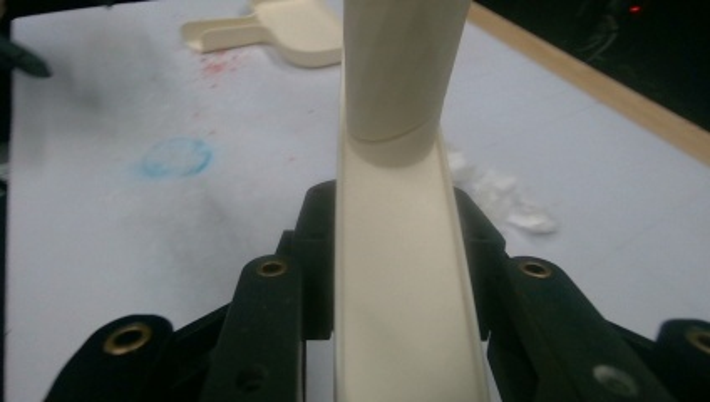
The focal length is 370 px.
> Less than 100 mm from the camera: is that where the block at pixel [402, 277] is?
yes
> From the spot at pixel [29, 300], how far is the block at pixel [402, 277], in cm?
approx 22.3 cm
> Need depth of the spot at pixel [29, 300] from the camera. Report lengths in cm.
The spot at pixel [29, 300] sits about 19.4 cm away.
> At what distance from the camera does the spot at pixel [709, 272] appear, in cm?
Somewhere near 23.8 cm.
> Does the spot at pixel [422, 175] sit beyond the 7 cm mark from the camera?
yes
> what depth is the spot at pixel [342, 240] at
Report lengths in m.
It's 0.081 m away.
